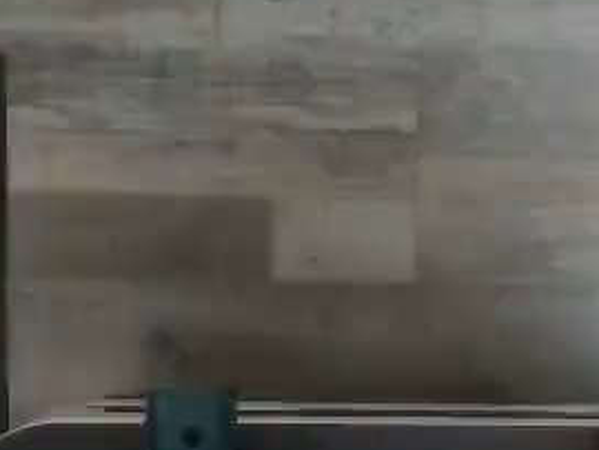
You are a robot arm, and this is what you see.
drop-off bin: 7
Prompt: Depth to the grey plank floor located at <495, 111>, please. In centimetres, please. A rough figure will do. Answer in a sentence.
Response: The camera is 98 centimeters from the grey plank floor located at <495, 111>.

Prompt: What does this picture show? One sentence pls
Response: A dim, blurry view of a wood-look plank surface in greys and browns, with a dark teal part and a dark strip with pale edges along the bottom.

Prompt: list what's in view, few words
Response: wood-look planks, dark teal part, pale-edged dark strip

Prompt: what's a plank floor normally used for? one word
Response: Walking

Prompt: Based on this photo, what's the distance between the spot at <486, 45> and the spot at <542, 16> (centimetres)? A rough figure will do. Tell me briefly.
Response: 5 centimeters or so.

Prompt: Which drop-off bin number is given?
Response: The drop-off bin is number 7.

